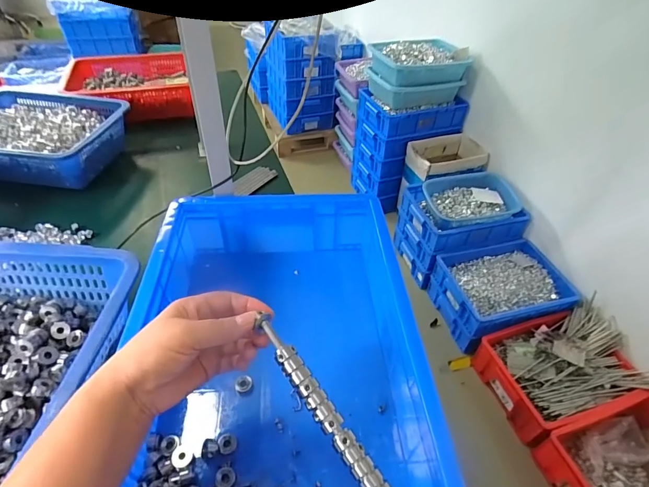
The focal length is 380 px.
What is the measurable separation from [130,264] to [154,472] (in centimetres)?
22.7

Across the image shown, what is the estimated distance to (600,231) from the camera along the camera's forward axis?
4.507ft

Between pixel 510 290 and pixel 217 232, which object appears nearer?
pixel 217 232

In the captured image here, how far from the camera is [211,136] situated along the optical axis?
0.512 meters

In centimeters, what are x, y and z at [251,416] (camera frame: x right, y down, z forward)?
(-8.2, 19.5, 42.6)

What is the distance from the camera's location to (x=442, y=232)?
1.450 metres

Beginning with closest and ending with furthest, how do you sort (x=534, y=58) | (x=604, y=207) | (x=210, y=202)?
(x=210, y=202) → (x=604, y=207) → (x=534, y=58)

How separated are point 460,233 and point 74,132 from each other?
125.0 cm

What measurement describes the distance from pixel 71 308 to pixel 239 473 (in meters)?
0.297

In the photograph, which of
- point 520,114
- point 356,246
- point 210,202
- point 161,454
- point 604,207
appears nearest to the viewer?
point 161,454

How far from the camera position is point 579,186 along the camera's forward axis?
1368 millimetres

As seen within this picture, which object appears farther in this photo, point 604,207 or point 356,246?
point 604,207

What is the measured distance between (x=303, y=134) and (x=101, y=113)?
63.91 inches

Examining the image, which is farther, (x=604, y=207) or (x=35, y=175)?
(x=604, y=207)

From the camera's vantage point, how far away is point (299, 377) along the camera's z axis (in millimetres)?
314

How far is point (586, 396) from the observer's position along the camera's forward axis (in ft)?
3.744

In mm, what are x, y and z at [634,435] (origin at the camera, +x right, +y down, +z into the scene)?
(921, 571, 1126)

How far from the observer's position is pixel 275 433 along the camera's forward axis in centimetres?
41.5

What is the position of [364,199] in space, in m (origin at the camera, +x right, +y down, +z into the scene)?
(0.060, -0.066, 0.569)

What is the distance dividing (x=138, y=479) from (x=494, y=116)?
1.816 metres

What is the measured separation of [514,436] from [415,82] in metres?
1.358

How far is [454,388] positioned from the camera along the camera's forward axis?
129.6 centimetres

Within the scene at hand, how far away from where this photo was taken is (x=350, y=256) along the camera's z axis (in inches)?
24.47
